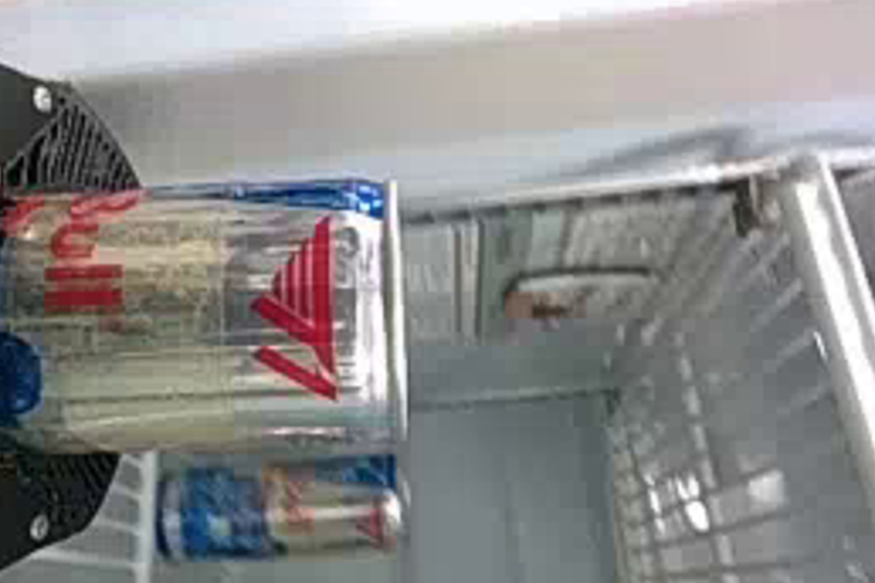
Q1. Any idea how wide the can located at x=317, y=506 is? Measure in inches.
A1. Around 2 inches, I'd say.

